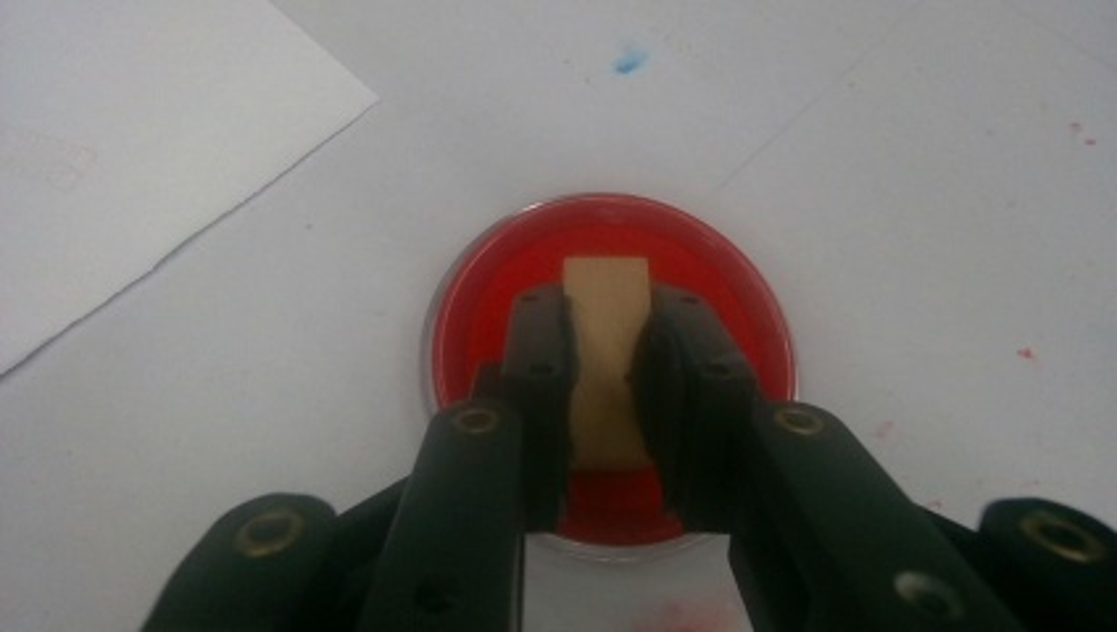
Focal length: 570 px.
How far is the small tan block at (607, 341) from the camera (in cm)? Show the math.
Actual size ≈ 3.7 cm
Edge pixels: (607, 256), (607, 470)
Apparent size = 470 - 256 = 214 px
Distance = focal length * actual size / apparent size = 570 * 3.7 / 214 = 9.9 cm
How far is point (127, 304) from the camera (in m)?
0.129
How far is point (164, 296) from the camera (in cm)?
13.0
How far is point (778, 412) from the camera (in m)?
0.073
